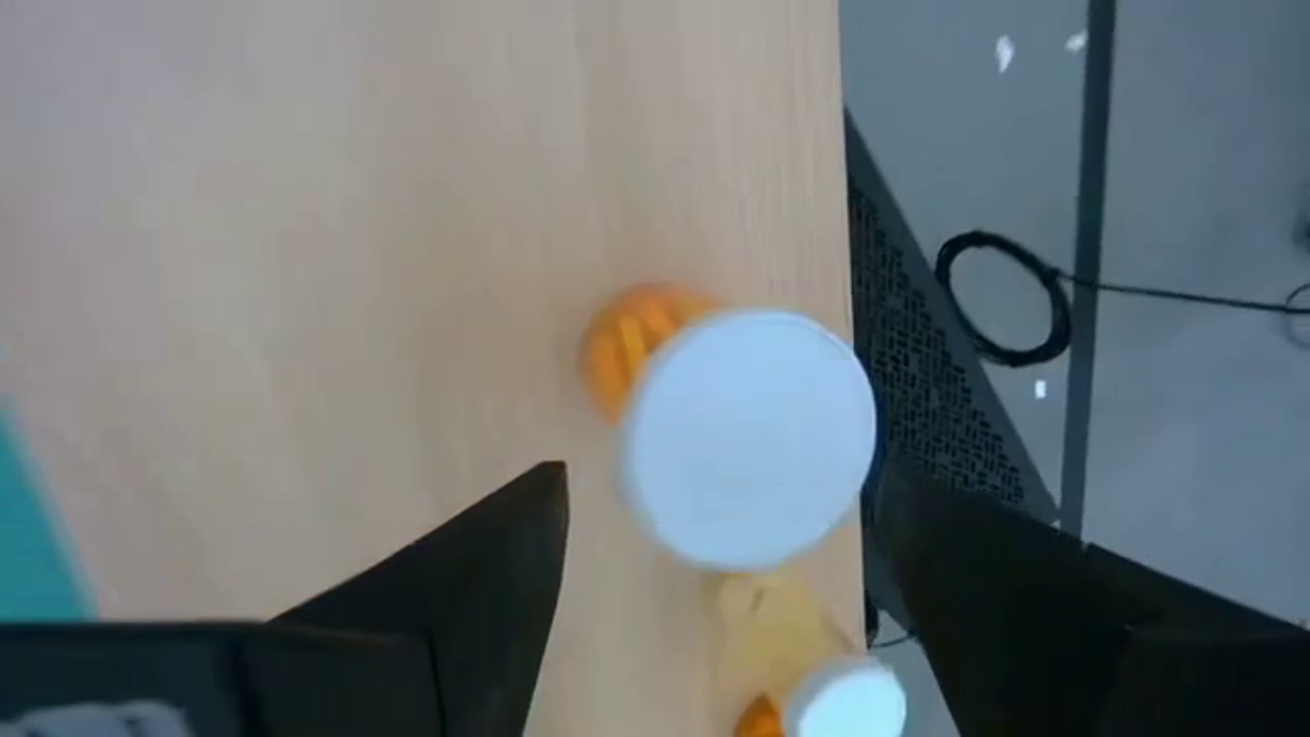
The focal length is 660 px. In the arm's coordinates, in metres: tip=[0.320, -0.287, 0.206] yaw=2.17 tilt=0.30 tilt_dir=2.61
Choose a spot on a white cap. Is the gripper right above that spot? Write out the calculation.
White cap: at (752, 418)
Where the gripper would land: (721, 483)
Offset right in the image ~ 0.004 m
Offset up in the image ~ 0.012 m
Image right, in the arm's axes = (cos(yaw), sin(yaw)) = (cos(2.17), sin(2.17)) = (-0.564, 0.826)
Image up, in the arm's axes = (-sin(yaw), cos(yaw)) = (-0.826, -0.564)
Move = offset right * image right + offset up * image up = 0.004 * (-0.564, 0.826) + 0.012 * (-0.826, -0.564) = (-0.012, -0.003) m
New position = tip + move = (0.320, -0.287) + (-0.012, -0.003) = (0.308, -0.290) m
Distance to move = sqrt((-0.012)**2 + (-0.003)**2) = 0.012 m
Lined up (within 0.02 m)? 0.012 < 0.02, so yes
